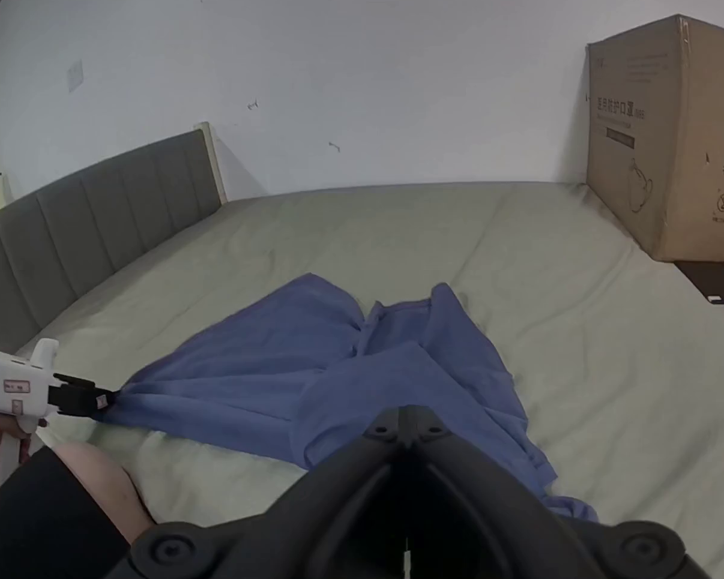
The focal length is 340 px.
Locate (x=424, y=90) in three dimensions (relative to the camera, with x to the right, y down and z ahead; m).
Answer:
(0.199, -0.681, 1.025)

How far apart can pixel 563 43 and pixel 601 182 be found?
0.487m

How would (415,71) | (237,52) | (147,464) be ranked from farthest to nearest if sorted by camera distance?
(237,52) > (415,71) > (147,464)

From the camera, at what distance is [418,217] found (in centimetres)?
87.3

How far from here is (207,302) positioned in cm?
66.5

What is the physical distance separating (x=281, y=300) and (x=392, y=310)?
21.1 centimetres

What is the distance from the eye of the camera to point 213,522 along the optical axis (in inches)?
10.86

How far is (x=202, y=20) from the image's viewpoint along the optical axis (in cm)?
106.6

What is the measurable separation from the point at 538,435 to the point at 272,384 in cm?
32.6

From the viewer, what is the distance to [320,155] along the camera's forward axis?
1268 millimetres

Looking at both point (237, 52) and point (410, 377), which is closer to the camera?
point (410, 377)

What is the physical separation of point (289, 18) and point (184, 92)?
2.029 ft

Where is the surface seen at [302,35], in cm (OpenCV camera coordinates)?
(-25.1, -92.9, 102.6)

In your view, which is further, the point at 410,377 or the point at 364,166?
the point at 364,166

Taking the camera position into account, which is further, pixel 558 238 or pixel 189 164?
pixel 189 164

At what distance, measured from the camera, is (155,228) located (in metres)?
1.112

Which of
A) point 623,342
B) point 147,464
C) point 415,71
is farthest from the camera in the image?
point 415,71

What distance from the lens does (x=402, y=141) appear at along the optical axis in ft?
3.760

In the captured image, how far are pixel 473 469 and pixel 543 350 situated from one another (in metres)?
0.393

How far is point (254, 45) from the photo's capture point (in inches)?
42.84

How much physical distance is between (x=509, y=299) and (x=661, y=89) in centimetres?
53.8

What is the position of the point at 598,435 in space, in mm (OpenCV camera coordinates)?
(241, 159, 278)

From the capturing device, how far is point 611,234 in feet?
2.076
